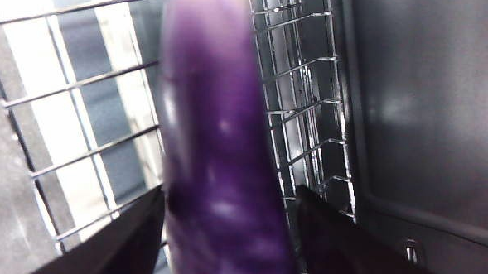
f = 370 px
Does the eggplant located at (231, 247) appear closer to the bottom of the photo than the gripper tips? Yes
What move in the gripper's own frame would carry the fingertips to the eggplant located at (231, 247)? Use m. Left by 0.000 meters, then down by 0.006 meters, then back by 0.015 meters
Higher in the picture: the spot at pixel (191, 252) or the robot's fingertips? The robot's fingertips
